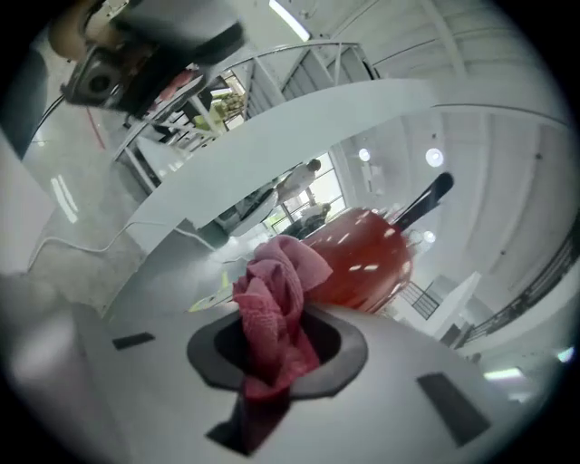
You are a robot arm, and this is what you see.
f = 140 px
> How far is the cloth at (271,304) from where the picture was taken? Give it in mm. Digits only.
80
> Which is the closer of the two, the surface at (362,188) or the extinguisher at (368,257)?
extinguisher at (368,257)
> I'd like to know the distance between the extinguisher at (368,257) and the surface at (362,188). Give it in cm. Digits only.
644.4
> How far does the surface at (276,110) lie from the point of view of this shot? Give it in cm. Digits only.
42.2
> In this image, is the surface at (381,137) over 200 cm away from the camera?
Yep.
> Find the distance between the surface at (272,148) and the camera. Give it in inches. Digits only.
18.9
